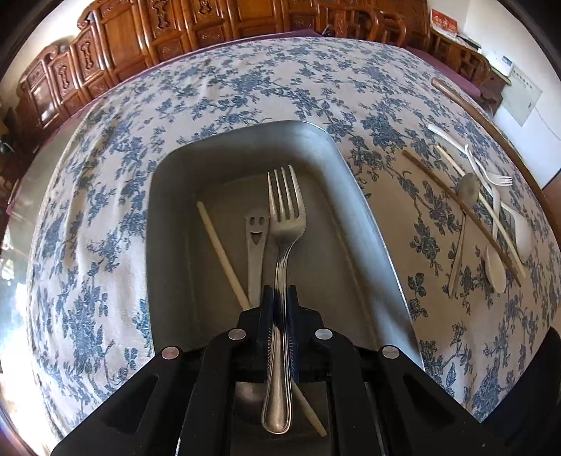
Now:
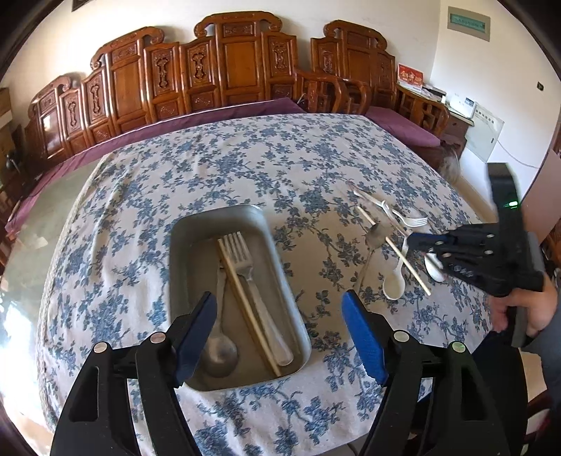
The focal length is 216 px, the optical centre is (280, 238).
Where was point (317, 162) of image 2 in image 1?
[372, 84]
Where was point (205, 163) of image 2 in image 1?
[216, 84]
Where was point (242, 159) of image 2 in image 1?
[269, 76]
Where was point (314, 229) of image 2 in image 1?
[392, 171]
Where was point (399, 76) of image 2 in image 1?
[432, 20]
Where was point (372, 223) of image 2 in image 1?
[459, 172]
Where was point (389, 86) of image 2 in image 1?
[421, 28]
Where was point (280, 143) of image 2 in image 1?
[317, 61]
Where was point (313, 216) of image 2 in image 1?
[387, 151]
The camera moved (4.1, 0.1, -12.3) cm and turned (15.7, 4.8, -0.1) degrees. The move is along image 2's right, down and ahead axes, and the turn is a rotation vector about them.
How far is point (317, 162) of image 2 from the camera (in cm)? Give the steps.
Match in image 1: (372, 84)
Lens distortion: too large to triangulate
Estimated depth ~ 44.5 cm
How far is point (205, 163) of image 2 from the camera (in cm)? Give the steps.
Match in image 1: (216, 84)
Lens distortion: too large to triangulate
Estimated depth ~ 44.1 cm
